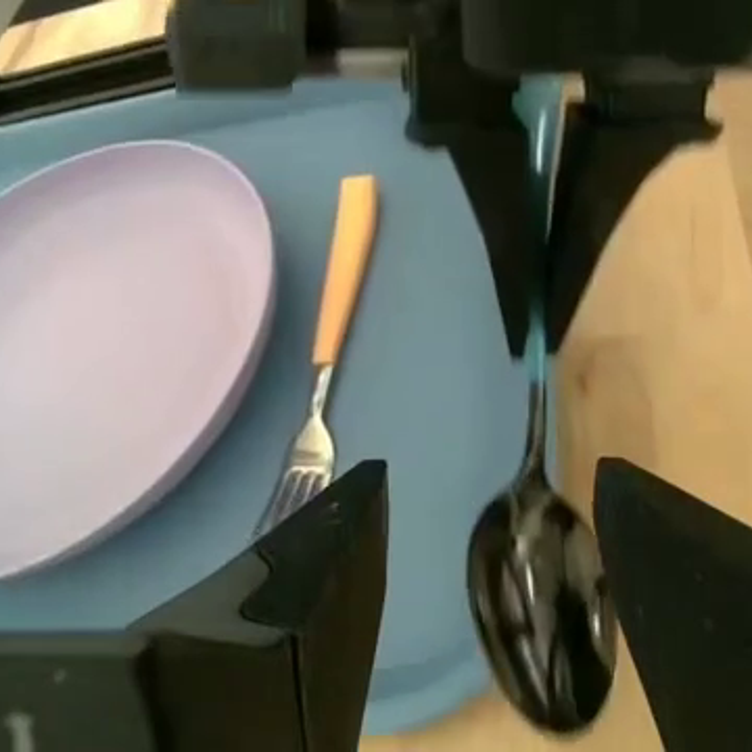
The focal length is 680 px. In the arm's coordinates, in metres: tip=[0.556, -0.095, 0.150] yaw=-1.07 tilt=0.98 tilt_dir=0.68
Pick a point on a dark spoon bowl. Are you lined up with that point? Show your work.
Dark spoon bowl: at (539, 598)
Going straight down, the gripper lands at: (534, 592)
Offset right in the image ≈ 0.001 m
Offset up in the image ≈ 0.000 m
Image right, in the arm's axes = (cos(yaw), sin(yaw)) = (cos(-1.07), sin(-1.07)) = (0.480, -0.877)
Image up, in the arm's axes = (-sin(yaw), cos(yaw)) = (0.877, 0.480)
Move = offset right × image right + offset up × image up = 0.001 × (0.480, -0.877) + 0.000 × (0.877, 0.480) = (0.000, -0.001) m
Goal = tip + move = (0.556, -0.095) + (0.000, -0.001) = (0.556, -0.096) m
Length of the move = √(0.000² + (-0.001)²) = 0.001 m
Lined up (within 0.02 m)? 0.001 < 0.02, so yes
